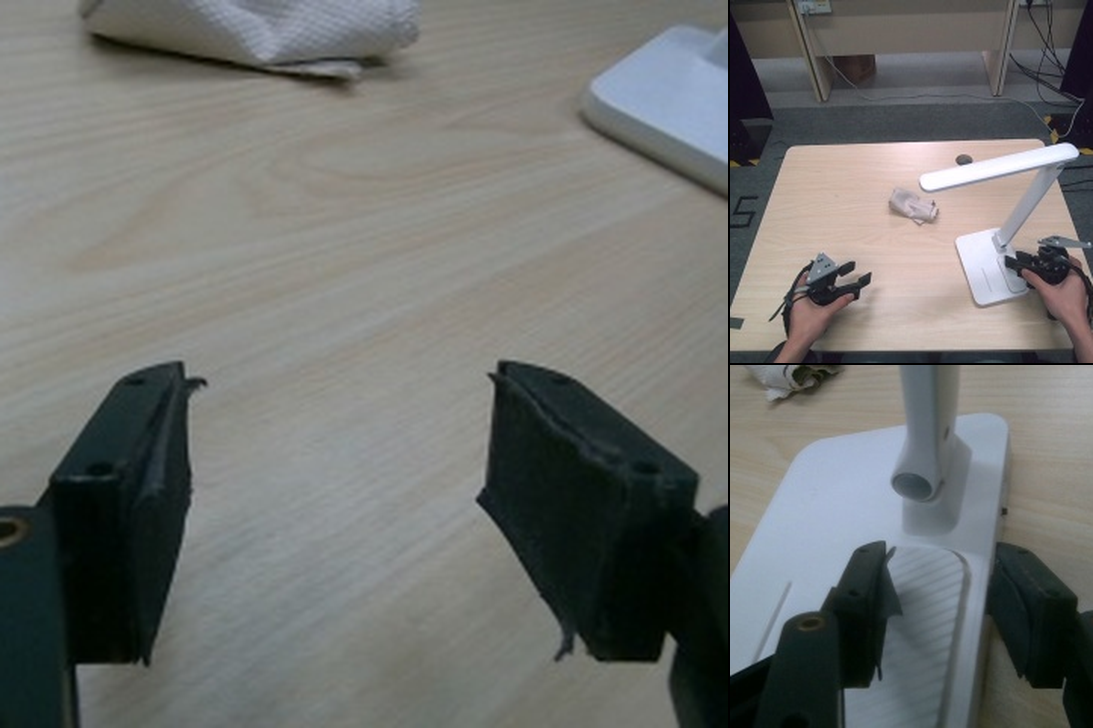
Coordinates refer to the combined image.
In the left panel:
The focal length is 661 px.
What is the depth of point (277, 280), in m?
0.18
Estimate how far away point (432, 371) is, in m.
0.16
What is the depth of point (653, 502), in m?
0.07
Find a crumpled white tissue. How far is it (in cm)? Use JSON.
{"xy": [250, 31], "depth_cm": 24.6}
